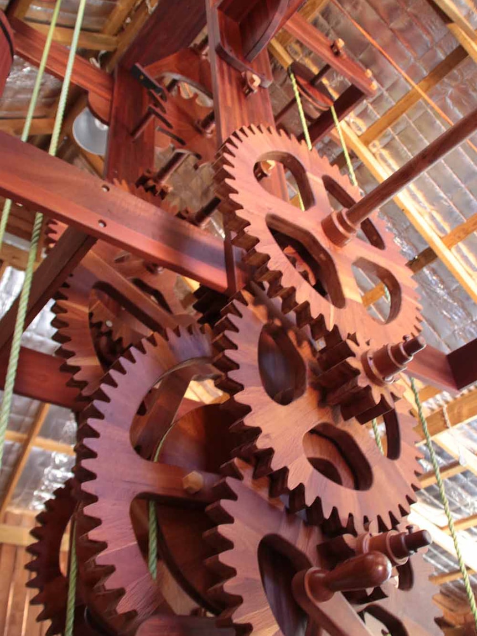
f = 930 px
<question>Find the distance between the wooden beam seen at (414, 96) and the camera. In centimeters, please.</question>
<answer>426.0 centimeters</answer>
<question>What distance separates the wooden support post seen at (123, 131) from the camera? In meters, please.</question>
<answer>2.713 meters</answer>
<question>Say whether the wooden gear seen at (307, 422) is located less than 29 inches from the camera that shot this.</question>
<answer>No</answer>
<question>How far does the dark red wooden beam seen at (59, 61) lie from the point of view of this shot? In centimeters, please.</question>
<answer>283.0 centimeters</answer>
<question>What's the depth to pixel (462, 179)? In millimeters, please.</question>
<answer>4412 millimeters</answer>
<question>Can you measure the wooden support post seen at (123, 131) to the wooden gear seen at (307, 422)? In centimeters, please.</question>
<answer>130.4 centimeters</answer>
